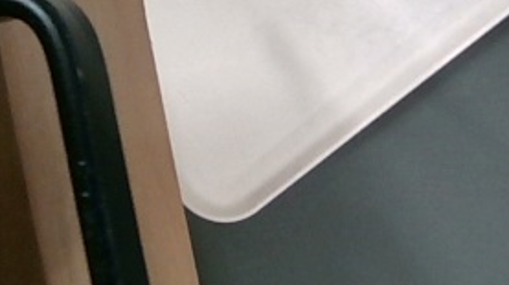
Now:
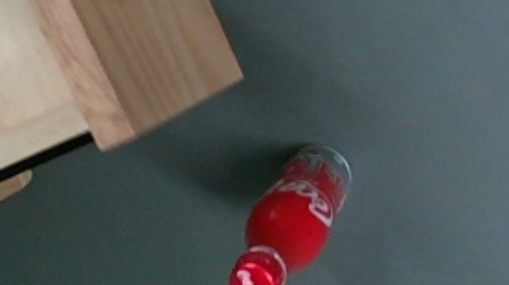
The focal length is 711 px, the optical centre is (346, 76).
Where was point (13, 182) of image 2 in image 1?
out of view
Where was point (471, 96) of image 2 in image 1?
out of view
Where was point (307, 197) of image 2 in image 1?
out of view
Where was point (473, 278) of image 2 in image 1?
out of view
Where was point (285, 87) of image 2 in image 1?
out of view
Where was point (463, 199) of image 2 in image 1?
out of view
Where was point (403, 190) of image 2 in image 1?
out of view
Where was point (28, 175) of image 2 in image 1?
out of view
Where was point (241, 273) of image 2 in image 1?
out of view
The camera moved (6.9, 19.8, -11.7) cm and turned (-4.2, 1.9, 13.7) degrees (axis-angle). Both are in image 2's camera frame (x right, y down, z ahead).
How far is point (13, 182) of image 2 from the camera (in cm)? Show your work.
In image 1: out of view, so can't triangulate
Depth ≈ 58.6 cm
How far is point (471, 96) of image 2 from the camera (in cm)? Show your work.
In image 1: out of view, so can't triangulate
Depth ≈ 54.3 cm
